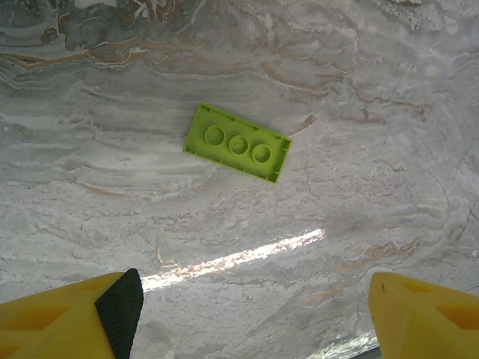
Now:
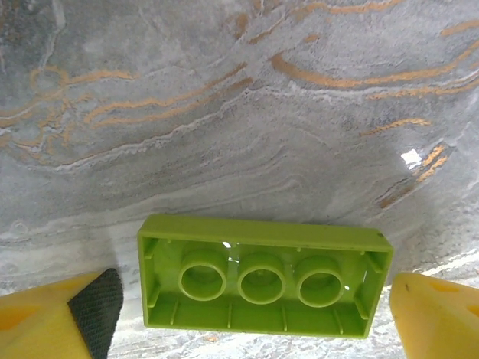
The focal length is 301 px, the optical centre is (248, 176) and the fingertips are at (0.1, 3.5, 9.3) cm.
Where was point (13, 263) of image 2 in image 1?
[111, 113]
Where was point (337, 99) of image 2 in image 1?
[279, 85]
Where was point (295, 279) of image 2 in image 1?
[252, 148]
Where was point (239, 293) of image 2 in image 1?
[229, 146]
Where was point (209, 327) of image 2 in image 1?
[211, 160]
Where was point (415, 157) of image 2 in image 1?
[302, 117]
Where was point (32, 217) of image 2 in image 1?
[136, 92]
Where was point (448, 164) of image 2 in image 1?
[313, 124]
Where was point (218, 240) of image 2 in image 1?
[228, 117]
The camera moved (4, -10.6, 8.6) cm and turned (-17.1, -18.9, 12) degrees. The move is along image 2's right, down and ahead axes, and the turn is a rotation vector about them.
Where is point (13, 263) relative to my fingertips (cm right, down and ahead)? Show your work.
Same point in image 1: (111, 113)
Lens distortion: small
Without the rotation = (111, 113) rotated by (17.1, 18.9, -12) degrees = (192, 43)
Parallax in y = 43 - 263 = -220 px
Pixels from centre = 43 - 176 = -133 px
Depth = (focal length * move down - pixels from centre * move ahead) / parallax = (301 * (-10.6) - (-133) * 8.6) / (-220) = (-3190.6 - (-1143.8)) / (-220) = -2046.8 / (-220) = 9.3 cm
Right of the camera = (x - centre x) * depth / focal length = (13 - 248) * 9.3 / 301 = -7.3 cm
Down from the camera = (y - centre y) * depth / focal length = (263 - 176) * 9.3 / 301 = 2.7 cm
From the fingertips = (right, down, depth) - fingertips = (-7.3, 2.7, 9.3) - (0.1, 3.5, 9.3) = (-7.4, -0.8, 0.0) cm
Between the fingers? no
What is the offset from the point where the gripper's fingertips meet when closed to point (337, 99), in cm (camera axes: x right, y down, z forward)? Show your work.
Same point in image 1: (279, 85)
Lens distortion: small
Without the rotation = (279, 85) rotated by (17.1, 18.9, -12) degrees = (364, -60)
Parallax in y = -60 - 99 = -159 px
Pixels from centre = -60 - 176 = -236 px
Depth = (focal length * move down - pixels from centre * move ahead) / parallax = (301 * (-10.6) - (-236) * 8.6) / (-159) = (-3190.6 - (-2029.6)) / (-159) = -1161 / (-159) = 7.3 cm
Right of the camera = (x - centre x) * depth / focal length = (337 - 248) * 7.3 / 301 = 2.2 cm
Down from the camera = (y - centre y) * depth / focal length = (99 - 176) * 7.3 / 301 = -1.9 cm
From the fingertips = (right, down, depth) - fingertips = (2.2, -1.9, 7.3) - (0.1, 3.5, 9.3) = (2.1, -5.4, -2.0) cm
Between the fingers? no
